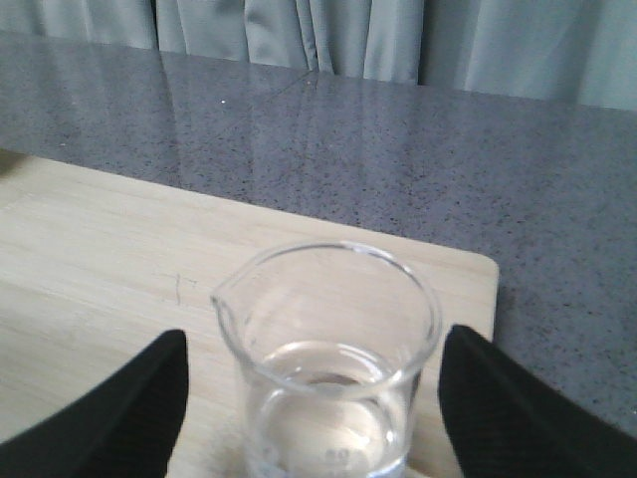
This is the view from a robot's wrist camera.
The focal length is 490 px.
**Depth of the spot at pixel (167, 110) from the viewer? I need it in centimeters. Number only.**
43.4

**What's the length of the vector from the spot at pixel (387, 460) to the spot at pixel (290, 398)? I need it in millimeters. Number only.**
39

